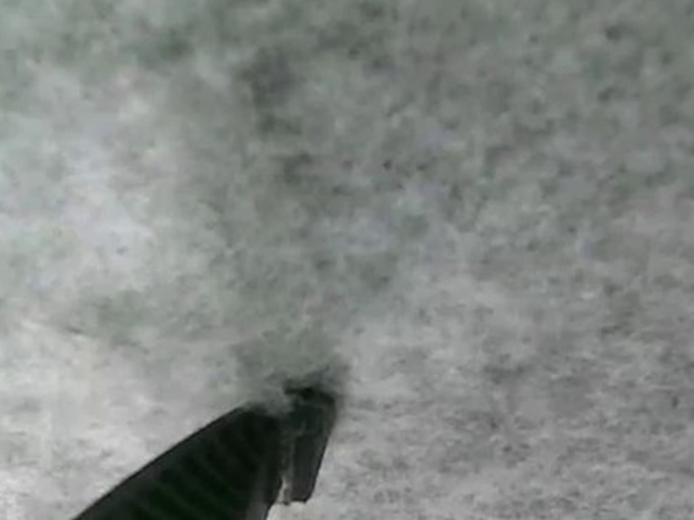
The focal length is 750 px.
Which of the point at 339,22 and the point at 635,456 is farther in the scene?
the point at 635,456

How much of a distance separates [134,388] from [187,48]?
0.07 meters

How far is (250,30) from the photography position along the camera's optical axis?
0.09 metres

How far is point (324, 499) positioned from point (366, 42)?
9.3 cm

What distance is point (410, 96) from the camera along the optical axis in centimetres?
9.5

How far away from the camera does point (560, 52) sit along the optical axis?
3.60 inches

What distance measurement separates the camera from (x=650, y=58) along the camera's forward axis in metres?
0.09

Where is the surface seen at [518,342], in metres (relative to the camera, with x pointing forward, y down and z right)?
(0.121, 0.013, 0.027)

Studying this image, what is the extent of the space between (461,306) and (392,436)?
0.108 feet

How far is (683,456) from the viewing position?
135 millimetres

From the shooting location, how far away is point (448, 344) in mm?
122

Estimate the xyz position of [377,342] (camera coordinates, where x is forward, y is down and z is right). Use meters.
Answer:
(0.122, 0.013, 0.005)

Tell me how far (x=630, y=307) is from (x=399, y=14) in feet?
0.19

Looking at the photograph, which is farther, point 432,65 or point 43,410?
point 43,410

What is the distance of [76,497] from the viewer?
150mm

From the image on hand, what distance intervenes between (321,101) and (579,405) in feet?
0.23

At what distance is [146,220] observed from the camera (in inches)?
4.29

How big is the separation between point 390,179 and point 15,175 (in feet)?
0.17

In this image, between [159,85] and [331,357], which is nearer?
[159,85]

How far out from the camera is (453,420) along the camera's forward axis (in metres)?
0.13

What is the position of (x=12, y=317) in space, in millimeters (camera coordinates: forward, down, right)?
(122, 9, -55)
